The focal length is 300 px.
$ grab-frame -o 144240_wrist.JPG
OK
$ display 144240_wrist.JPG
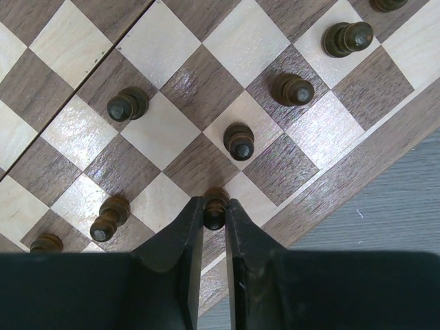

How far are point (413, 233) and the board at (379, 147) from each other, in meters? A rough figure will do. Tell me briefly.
Roughly 0.08 meters in a straight line.
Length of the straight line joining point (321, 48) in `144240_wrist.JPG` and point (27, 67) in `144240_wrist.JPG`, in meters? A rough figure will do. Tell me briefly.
Around 0.14 meters, point to point.
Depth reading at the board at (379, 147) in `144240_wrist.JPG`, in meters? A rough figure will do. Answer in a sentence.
It's roughly 0.16 meters from the lens.
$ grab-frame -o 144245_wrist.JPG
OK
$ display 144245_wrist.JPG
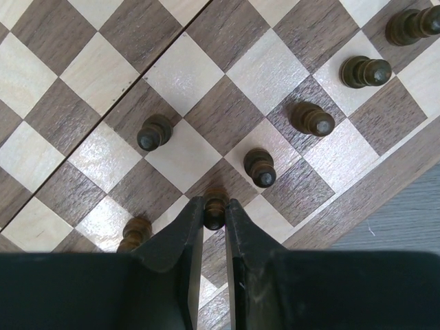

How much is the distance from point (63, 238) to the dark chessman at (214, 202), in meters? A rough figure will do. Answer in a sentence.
They're about 0.10 meters apart.
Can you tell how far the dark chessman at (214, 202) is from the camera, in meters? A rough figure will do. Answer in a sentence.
The dark chessman at (214, 202) sits about 0.15 meters away.
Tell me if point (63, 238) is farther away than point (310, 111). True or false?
true
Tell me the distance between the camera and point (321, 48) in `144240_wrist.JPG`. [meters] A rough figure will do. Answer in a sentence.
I'd estimate 0.14 meters.
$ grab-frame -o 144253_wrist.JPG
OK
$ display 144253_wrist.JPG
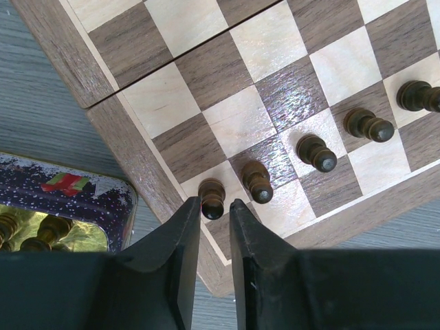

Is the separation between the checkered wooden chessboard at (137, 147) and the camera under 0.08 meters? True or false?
false
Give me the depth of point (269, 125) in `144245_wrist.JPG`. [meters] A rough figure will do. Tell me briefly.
Somewhere near 0.16 meters.
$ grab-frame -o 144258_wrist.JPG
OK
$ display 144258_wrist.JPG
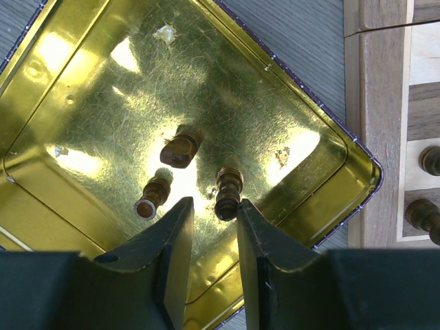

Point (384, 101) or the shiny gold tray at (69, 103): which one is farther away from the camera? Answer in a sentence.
The shiny gold tray at (69, 103) is further.
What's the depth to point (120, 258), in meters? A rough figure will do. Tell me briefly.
Around 0.07 meters.
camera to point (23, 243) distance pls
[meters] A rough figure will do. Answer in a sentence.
It's 0.17 meters away.
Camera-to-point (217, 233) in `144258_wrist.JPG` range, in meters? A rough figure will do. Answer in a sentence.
I'd say 0.20 meters.
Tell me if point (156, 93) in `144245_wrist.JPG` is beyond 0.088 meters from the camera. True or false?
true
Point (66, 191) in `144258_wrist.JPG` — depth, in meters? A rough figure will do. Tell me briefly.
Estimated at 0.20 meters.
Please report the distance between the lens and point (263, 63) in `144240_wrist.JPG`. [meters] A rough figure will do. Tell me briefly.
Somewhere near 0.14 meters.
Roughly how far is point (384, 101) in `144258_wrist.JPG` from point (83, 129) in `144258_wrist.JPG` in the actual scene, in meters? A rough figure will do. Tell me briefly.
Around 0.18 meters.
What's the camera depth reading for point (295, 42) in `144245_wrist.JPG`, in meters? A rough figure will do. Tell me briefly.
Close to 0.14 meters.
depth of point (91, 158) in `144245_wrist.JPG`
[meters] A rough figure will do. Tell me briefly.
0.16 meters, roughly.
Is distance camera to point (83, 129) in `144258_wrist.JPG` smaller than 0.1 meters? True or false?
false
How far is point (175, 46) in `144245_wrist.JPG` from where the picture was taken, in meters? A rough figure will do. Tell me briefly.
0.14 meters.
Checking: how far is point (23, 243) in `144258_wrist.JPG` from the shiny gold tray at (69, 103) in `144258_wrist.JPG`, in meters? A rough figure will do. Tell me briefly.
Approximately 0.09 meters.
